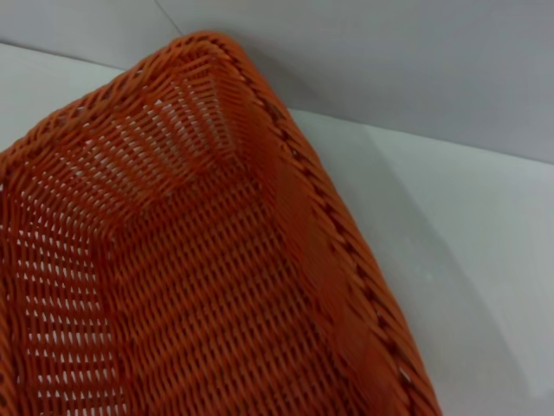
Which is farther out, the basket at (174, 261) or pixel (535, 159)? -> The basket at (174, 261)
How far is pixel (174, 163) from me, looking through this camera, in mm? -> 394 mm
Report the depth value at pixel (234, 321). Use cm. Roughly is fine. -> 34 cm
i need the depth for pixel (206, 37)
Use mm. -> 321 mm
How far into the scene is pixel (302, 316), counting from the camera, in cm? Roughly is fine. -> 33 cm
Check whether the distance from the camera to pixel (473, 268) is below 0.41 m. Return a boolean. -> True
